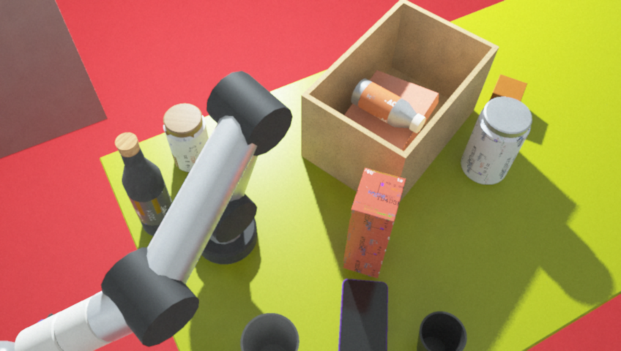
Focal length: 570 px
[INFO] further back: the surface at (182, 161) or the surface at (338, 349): surface at (182, 161)
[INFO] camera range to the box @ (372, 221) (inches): 31.2
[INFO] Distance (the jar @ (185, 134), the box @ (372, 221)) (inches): 14.1
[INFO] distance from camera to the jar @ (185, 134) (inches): 37.4
